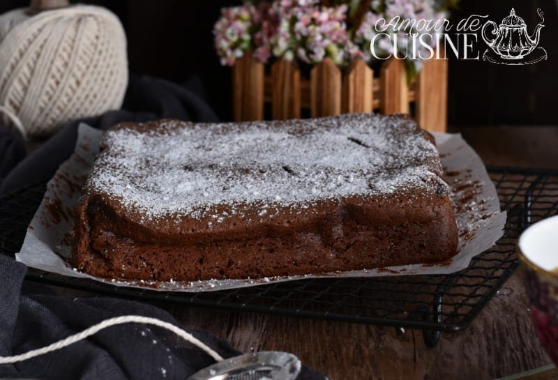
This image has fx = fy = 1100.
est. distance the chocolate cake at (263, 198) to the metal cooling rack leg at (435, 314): 11.6 cm
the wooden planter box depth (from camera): 78.4 cm
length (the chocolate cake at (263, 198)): 20.0 cm
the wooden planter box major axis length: 15.5 cm
